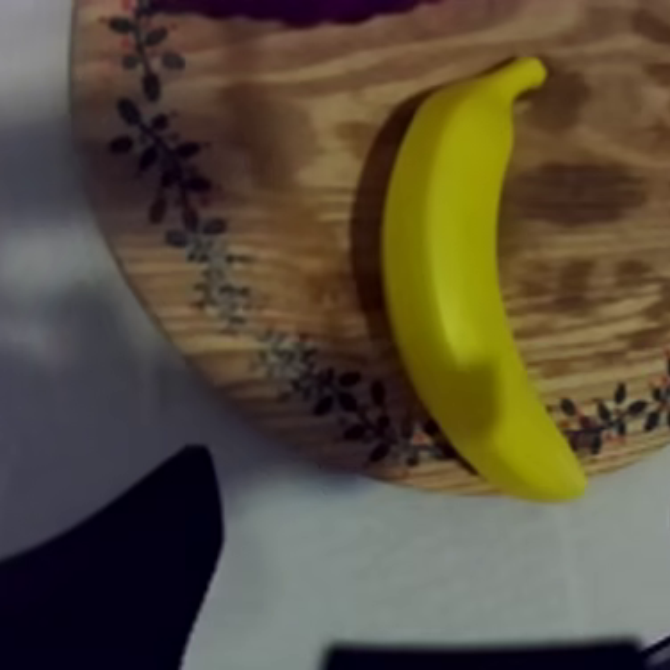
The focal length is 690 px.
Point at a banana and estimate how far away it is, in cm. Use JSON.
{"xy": [458, 303], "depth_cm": 20.4}
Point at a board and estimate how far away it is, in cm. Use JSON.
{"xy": [647, 195], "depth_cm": 26.4}
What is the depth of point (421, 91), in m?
0.232
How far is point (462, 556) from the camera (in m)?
0.270
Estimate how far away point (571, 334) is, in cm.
26.2
